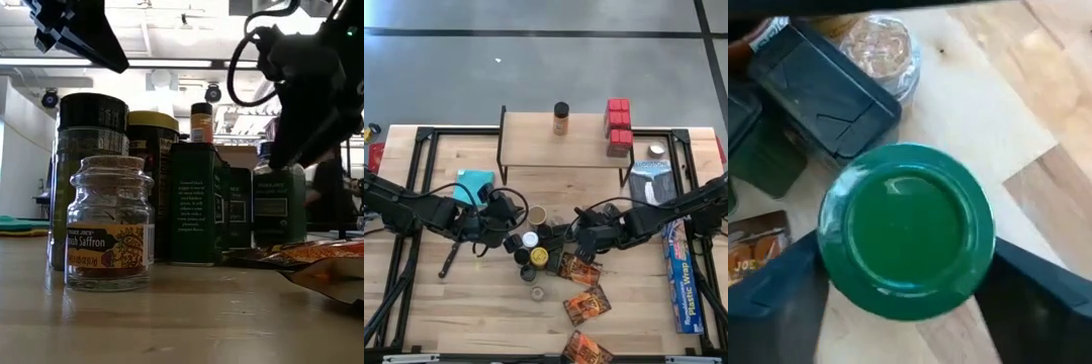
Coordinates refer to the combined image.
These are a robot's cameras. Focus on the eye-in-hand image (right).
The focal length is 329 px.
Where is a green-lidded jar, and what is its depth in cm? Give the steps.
Pixel: (906, 227)
Opposite edges: (827, 193), (985, 271)
Size in pixels = sqrt((985 - 827)**2 + (271 - 193)**2) = 176 px
Actual size ~ 4.3 cm
Depth = focal length * actual size / size in pixels = 329 * 4.3 / 176 = 8.0 cm
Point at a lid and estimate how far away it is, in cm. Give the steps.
Pixel: (845, 288)
Opposite edges: (827, 193), (986, 272)
Size in pixels = sqrt((986 - 827)**2 + (272 - 193)**2) = 178 px
Actual size ~ 4.4 cm
Depth = focal length * actual size / size in pixels = 329 * 4.4 / 178 = 8.1 cm
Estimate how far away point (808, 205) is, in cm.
19.3
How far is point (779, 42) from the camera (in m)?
0.12
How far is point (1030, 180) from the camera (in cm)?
19.2
